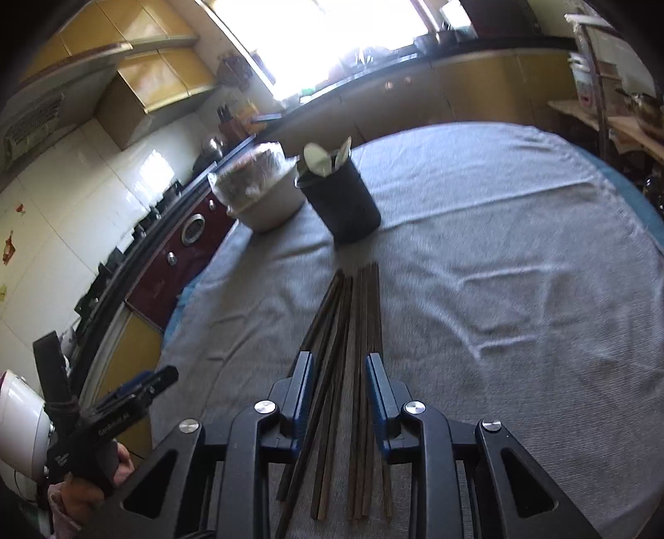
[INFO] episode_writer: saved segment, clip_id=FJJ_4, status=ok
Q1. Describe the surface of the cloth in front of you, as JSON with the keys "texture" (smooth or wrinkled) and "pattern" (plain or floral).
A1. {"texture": "wrinkled", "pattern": "plain"}

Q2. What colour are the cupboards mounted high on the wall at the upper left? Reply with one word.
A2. Yellow

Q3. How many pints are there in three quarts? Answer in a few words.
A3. Six pints

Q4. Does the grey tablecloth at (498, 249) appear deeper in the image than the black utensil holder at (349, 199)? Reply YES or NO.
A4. NO

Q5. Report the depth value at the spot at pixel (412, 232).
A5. 28.7 cm

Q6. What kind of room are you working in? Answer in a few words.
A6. A kitchen

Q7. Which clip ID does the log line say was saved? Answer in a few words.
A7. FJJ_4

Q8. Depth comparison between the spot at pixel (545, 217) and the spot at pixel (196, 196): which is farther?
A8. the spot at pixel (196, 196)

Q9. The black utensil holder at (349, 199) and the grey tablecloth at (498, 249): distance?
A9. 17.8 cm

